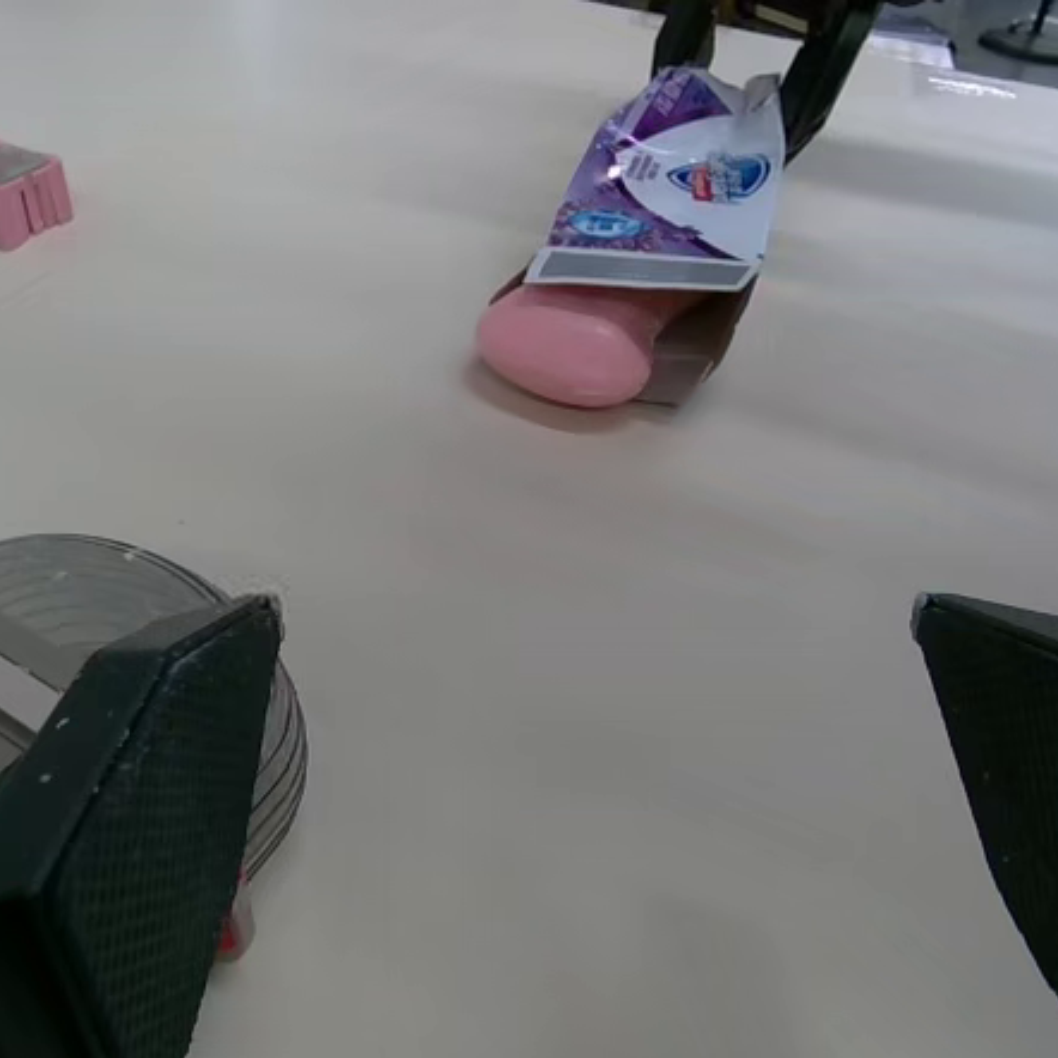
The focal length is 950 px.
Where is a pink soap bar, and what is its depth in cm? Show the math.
Pixel: (575, 348)
Endpoints: (476, 341), (656, 352)
Span in the image = √((656 − 476)² + (352 − 341)²) = 180 px
Real span ≈ 4.7 cm
Depth = focal length × real span / span in the image = 950 × 4.7 / 180 = 24.8 cm
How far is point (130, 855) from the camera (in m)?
0.064
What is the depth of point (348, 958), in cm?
13.4
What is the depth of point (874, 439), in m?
0.256
